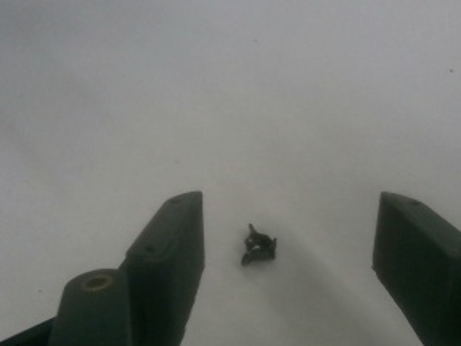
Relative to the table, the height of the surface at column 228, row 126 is 0.0 centimeters.
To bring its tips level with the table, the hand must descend 3.4 centimeters.
